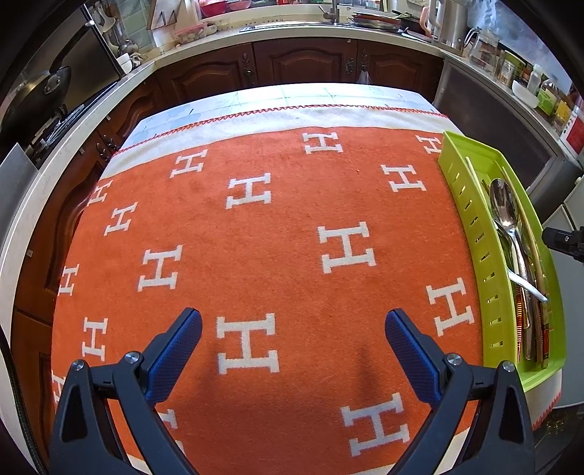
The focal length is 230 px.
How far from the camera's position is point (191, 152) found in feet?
0.882

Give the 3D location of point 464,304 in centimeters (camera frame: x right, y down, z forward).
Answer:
(15.5, 5.0, 15.2)

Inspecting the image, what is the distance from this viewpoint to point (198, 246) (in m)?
0.195

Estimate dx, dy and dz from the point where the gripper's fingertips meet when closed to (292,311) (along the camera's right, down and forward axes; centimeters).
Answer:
(0.2, 1.3, 3.3)

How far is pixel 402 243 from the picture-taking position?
0.186 meters

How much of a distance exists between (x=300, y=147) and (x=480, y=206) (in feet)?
0.700

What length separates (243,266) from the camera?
18.3cm

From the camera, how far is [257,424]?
122 millimetres

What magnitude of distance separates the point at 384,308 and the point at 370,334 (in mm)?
23

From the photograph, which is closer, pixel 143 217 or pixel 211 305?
pixel 211 305

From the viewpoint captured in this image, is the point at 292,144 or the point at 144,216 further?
the point at 292,144

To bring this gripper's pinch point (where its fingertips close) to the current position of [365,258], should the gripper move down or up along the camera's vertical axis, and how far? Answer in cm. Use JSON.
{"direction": "up", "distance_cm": 2.6}

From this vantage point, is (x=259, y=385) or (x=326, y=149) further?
(x=326, y=149)

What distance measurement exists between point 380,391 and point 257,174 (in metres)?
0.235

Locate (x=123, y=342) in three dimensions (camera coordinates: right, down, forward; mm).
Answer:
(-154, 87, 151)

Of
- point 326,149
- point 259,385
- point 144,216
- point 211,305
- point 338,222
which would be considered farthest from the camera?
point 326,149

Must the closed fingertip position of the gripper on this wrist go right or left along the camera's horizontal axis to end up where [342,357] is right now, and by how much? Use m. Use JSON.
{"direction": "right", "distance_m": 0.037}

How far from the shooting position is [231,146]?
0.266 metres

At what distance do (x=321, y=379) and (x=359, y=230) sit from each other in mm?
129

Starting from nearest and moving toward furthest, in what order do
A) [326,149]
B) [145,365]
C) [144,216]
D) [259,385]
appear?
[145,365]
[259,385]
[144,216]
[326,149]

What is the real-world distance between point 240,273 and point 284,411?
11.4cm

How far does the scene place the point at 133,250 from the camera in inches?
7.80

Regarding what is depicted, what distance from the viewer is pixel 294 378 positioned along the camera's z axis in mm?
139

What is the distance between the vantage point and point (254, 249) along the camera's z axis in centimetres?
19.0

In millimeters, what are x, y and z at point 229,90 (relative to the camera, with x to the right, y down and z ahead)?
(-221, -565, 639)

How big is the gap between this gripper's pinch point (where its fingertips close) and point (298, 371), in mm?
54

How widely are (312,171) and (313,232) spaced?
7.9cm
